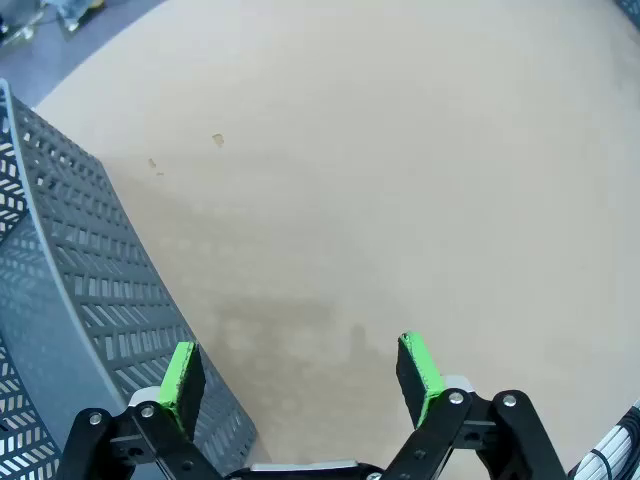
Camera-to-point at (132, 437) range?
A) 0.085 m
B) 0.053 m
A) 0.085 m
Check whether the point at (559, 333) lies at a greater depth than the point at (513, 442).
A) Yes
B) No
A) Yes
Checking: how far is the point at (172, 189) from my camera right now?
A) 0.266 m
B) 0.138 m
A) 0.266 m
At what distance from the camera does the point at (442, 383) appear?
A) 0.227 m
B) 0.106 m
B) 0.106 m
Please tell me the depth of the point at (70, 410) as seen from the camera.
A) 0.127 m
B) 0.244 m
B) 0.244 m
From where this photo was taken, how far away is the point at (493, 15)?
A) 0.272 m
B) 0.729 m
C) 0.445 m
A) 0.272 m
